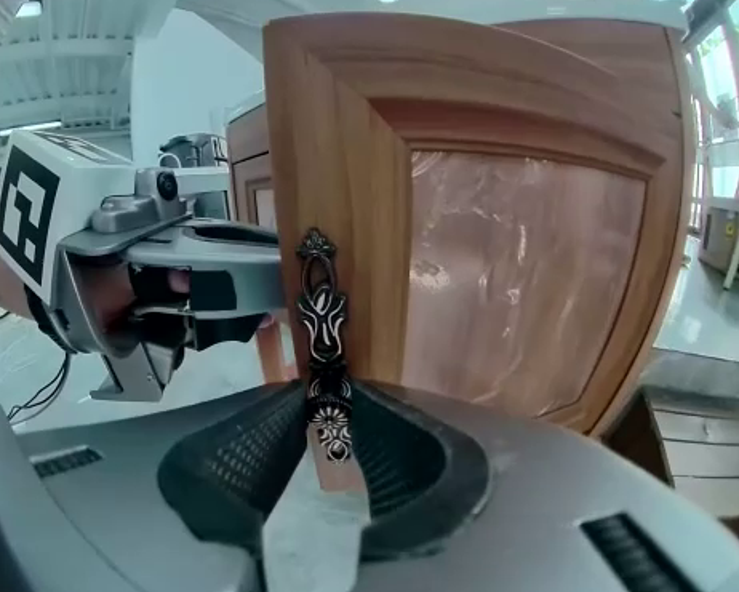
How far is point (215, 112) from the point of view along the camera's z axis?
2.654 metres

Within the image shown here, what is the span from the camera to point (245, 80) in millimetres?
2915

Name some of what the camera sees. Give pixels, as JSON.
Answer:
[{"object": "ornate dark metal handle", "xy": [317, 320]}, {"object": "film-covered panel", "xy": [530, 279]}]

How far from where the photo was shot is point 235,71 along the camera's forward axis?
8.814ft

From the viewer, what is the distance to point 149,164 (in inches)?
69.18

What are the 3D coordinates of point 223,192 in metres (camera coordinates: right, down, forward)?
(-0.765, -0.538, 1.036)

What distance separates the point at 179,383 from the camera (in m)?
0.794

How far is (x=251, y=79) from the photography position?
3.021m

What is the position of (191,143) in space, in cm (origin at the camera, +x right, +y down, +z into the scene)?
(-180.6, -156.0, 172.5)

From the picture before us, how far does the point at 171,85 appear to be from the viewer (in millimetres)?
1732

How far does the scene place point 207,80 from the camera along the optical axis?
230.9 cm
